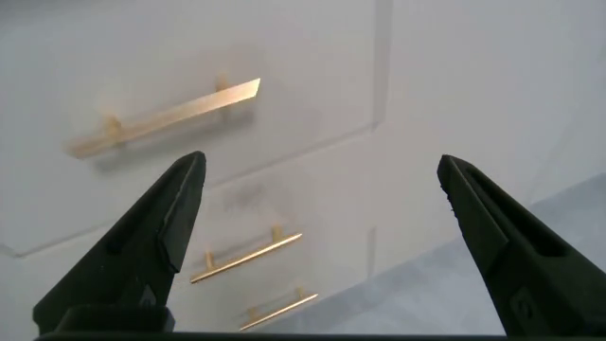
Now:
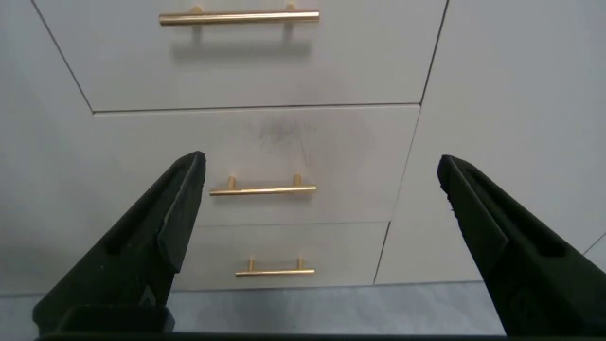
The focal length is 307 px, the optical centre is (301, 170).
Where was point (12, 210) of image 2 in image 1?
out of view
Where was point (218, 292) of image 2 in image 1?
out of view
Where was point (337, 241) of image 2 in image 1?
[325, 259]
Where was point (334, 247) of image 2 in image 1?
[324, 265]
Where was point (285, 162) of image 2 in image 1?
[258, 220]
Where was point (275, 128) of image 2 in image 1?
[239, 197]
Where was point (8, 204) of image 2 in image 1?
out of view
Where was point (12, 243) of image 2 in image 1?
out of view
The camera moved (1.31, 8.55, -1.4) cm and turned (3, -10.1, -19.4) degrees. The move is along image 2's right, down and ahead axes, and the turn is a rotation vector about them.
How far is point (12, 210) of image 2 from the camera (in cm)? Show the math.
Match in image 1: out of view, so can't triangulate
Depth ~ 47.2 cm
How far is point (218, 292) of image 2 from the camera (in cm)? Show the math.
Match in image 1: out of view, so can't triangulate
Depth ~ 75.0 cm
